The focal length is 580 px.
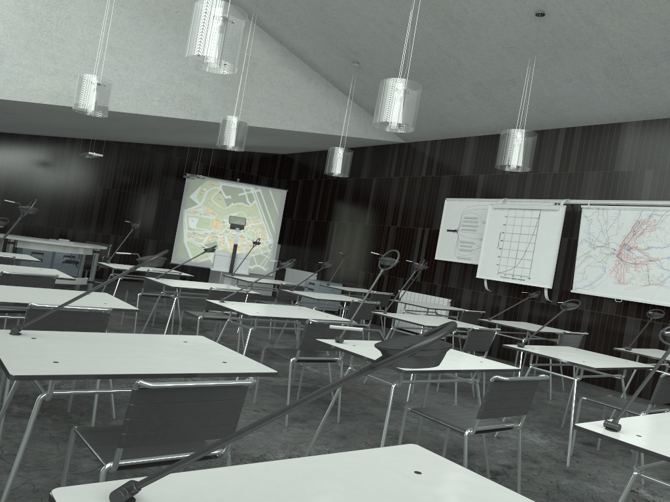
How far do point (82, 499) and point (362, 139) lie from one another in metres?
9.25

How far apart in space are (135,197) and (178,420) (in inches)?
411

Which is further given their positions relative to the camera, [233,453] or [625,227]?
[625,227]

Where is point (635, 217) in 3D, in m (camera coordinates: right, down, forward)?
(3.49, -0.38, 6.74)

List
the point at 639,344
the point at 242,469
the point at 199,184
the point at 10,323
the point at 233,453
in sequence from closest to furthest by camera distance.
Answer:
the point at 242,469
the point at 233,453
the point at 10,323
the point at 639,344
the point at 199,184

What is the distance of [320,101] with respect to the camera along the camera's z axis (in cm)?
910

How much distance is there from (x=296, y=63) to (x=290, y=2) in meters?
1.34

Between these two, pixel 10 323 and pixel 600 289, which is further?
pixel 600 289

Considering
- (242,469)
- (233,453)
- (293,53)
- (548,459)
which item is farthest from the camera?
(293,53)

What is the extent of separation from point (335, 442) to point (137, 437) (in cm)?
202

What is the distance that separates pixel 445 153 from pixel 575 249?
2856mm

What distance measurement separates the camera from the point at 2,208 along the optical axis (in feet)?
33.1

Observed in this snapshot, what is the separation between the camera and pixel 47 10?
6.73m

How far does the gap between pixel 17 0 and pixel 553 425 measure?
279 inches

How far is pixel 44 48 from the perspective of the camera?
6.73 m

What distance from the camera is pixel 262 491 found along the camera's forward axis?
1.12 meters

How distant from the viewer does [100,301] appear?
11.1 ft

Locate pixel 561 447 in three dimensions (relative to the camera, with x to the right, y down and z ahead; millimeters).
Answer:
(1605, 1396, 4120)

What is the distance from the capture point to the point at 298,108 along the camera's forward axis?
29.1 ft

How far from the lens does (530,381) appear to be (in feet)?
9.02

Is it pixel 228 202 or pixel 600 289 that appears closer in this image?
pixel 600 289

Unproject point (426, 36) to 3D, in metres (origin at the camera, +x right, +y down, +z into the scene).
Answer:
(1.12, -2.63, 7.09)

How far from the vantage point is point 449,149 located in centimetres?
940
